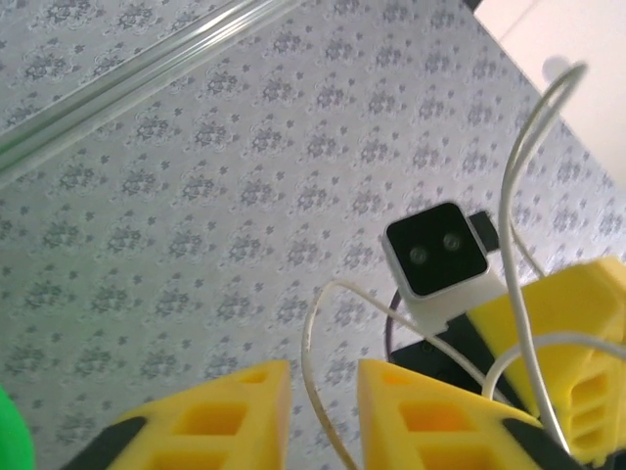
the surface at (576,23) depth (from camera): 117.4 cm
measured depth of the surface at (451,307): 18.5 cm
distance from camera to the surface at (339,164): 61.4 cm
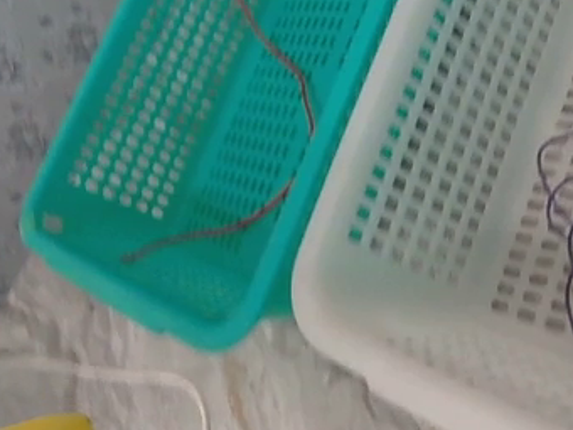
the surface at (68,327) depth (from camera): 60.2 cm
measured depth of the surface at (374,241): 31.1 cm
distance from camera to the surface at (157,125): 52.8 cm
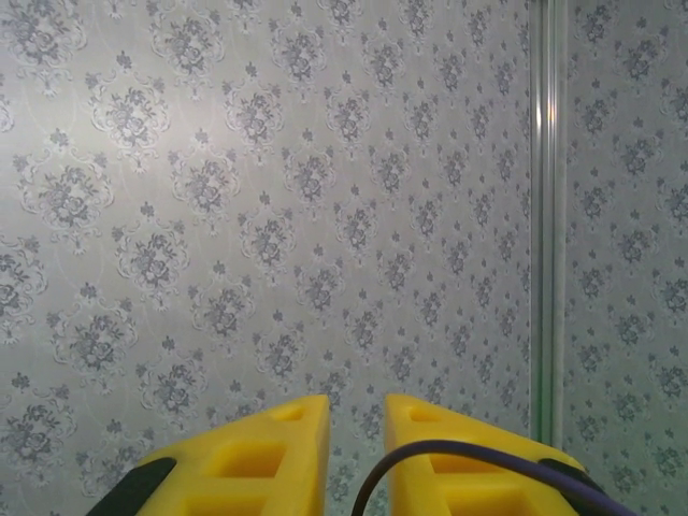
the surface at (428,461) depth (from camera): 6.7 cm
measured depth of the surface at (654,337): 61.5 cm
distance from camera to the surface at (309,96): 46.3 cm
